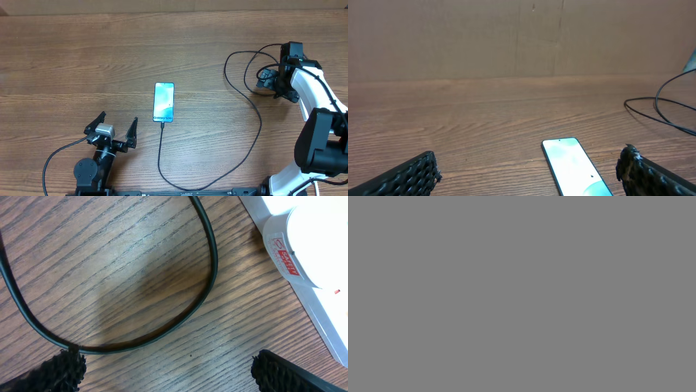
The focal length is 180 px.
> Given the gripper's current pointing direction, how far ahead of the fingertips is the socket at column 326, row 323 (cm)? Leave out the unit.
4.0
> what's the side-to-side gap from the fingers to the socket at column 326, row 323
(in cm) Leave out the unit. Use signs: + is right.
11.7
